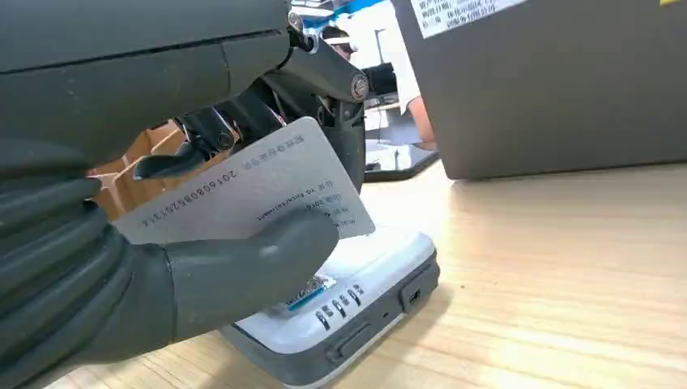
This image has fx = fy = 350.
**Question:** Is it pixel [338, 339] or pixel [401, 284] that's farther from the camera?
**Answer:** Pixel [401, 284], it's more distant.

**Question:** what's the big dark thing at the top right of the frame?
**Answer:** A dark grey panel with a white label

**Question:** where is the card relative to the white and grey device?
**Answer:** The card is held in the robot hand just above the white and grey device.

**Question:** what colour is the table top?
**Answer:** The table top is a light wood colour.

